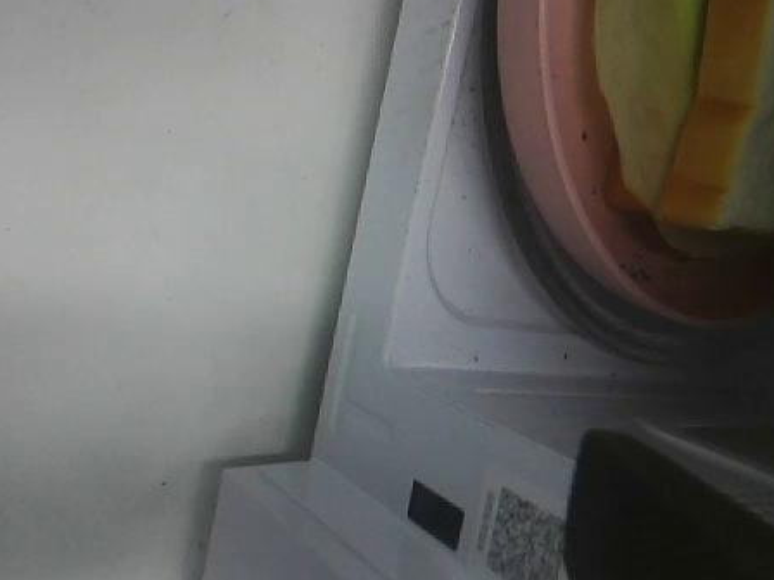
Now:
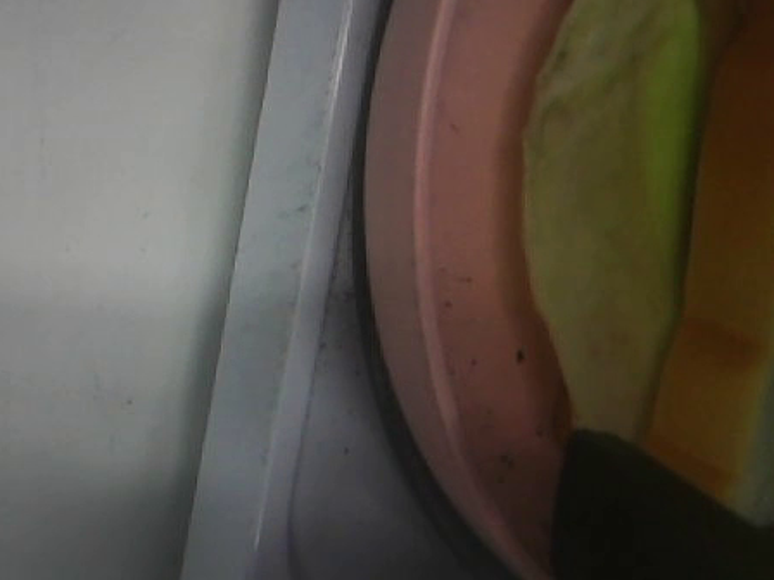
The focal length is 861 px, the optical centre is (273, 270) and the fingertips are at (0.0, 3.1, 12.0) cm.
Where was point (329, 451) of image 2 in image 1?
[453, 195]
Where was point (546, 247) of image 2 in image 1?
[608, 51]
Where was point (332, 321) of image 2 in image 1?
[461, 105]
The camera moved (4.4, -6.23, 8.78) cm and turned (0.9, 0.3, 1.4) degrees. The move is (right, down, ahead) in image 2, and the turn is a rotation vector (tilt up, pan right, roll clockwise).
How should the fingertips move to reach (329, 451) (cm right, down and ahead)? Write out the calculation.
Same point in image 1: (453, 195)
Lens distortion: small
With the camera's turn undone = (453, 195) rotated by (-0.9, -0.3, -1.4) degrees = (446, 204)
Disparity in y = 204 - 451 = -247 px
Pixels from centre = 204 - 270 = -66 px
Depth = (focal length * move down - pixels from centre * move ahead) / disparity = (861 * (-6.23) - (-66) * 8.78) / (-247) = (-5364.03 - (-579.48)) / (-247) = -4784.55 / (-247) = 19.4 cm
Right of the camera = (x - centre x) * depth / focal length = (329 - 273) * 19.4 / 861 = 1.3 cm
Down from the camera = (y - centre y) * depth / focal length = (451 - 270) * 19.4 / 861 = 4.1 cm
Offset = (right, down, depth) - fingertips = (1.3, 4.1, 19.4) - (0.0, 3.1, 12.0) = (1.3, 1.0, 7.4) cm
Between the fingers? no
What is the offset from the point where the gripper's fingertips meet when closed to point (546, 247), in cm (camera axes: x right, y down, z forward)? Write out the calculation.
Same point in image 1: (608, 51)
Lens distortion: small
With the camera's turn undone = (608, 51) rotated by (-0.9, -0.3, -1.4) degrees = (596, 58)
Disparity in y = 58 - 247 = -189 px
Pixels from centre = 58 - 270 = -212 px
Depth = (focal length * move down - pixels from centre * move ahead) / disparity = (861 * (-6.23) - (-212) * 8.78) / (-189) = (-5364.03 - (-1861.36)) / (-189) = -3502.67 / (-189) = 18.5 cm
Right of the camera = (x - centre x) * depth / focal length = (546 - 273) * 18.5 / 861 = 5.9 cm
Down from the camera = (y - centre y) * depth / focal length = (247 - 270) * 18.5 / 861 = -0.5 cm
Offset = (right, down, depth) - fingertips = (5.9, -0.5, 18.5) - (0.0, 3.1, 12.0) = (5.9, -3.6, 6.5) cm
Between the fingers? no
